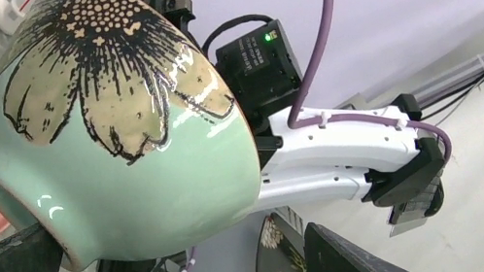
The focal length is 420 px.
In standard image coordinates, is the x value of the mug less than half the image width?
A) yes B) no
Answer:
A) yes
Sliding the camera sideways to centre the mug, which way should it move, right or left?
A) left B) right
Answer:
A) left
